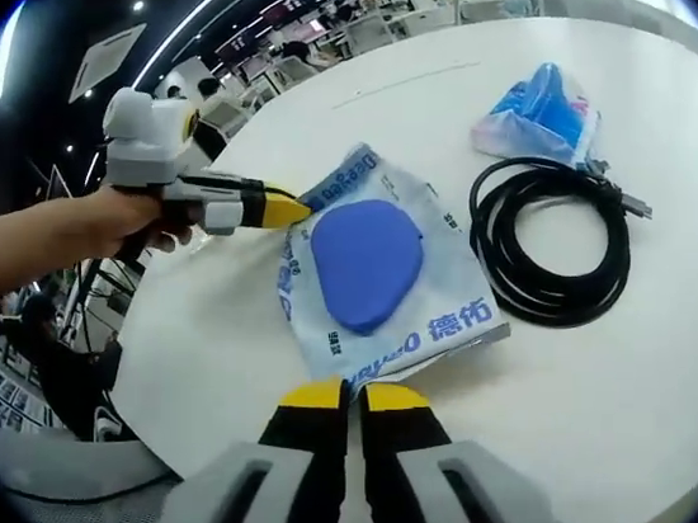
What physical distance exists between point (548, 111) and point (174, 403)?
43.3 centimetres

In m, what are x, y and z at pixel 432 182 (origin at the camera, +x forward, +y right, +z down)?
(0.200, 0.066, -0.063)

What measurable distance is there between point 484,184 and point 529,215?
4.5 cm

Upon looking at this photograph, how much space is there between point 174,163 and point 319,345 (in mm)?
162

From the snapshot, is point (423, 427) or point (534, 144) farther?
point (534, 144)

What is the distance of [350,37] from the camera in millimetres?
2217

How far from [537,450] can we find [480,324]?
0.222ft

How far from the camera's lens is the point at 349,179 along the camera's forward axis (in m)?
0.229

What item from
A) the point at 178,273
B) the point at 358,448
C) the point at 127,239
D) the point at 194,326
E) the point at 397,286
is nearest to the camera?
the point at 358,448

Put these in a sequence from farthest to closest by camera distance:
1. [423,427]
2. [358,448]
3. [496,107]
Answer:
[496,107] → [358,448] → [423,427]

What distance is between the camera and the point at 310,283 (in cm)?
18.8

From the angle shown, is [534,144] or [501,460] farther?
[534,144]

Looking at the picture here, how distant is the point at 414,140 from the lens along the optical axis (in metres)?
0.250

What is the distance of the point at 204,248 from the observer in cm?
34.7

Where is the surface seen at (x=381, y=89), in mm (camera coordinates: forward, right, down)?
(404, 56, -306)

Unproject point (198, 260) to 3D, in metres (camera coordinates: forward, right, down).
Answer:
(0.334, -0.211, -0.001)

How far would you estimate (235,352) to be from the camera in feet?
0.639

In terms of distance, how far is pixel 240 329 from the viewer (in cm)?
20.7

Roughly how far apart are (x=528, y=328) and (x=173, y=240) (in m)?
0.284

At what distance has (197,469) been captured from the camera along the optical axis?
13.9 cm

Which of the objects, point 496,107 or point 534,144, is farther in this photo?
point 496,107

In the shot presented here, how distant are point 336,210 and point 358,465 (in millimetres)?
175

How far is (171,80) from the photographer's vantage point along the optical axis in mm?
3342
